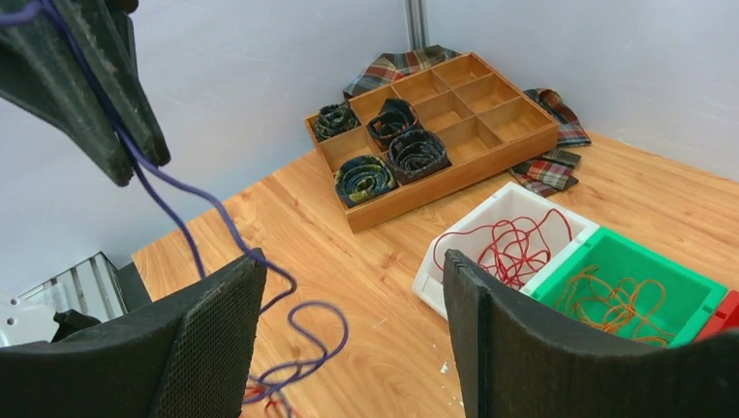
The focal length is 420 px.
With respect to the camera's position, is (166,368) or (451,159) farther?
(451,159)

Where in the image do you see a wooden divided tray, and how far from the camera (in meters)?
(465, 142), 0.691 meters

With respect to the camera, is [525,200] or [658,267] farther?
[525,200]

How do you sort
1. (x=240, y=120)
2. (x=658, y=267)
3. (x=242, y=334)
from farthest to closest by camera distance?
1. (x=240, y=120)
2. (x=658, y=267)
3. (x=242, y=334)

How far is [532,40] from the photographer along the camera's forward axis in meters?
0.70

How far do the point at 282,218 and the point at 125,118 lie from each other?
58.2 centimetres

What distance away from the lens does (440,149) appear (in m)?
0.61

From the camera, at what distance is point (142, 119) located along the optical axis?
0.10 meters

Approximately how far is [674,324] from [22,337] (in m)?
0.60

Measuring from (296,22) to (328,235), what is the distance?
15.03 inches

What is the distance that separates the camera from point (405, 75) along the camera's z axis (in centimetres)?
82.8

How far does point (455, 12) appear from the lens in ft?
2.61

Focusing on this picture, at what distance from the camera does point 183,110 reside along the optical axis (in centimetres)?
67.2

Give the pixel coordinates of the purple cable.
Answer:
[345,335]

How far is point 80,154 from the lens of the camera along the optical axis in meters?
0.61

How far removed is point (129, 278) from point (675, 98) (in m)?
0.85

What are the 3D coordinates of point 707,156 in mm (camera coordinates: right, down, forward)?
(476, -74, 576)

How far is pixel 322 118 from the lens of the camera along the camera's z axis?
727mm

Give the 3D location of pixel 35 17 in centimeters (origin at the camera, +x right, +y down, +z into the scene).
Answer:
(-7.4, -4.2, 9.2)
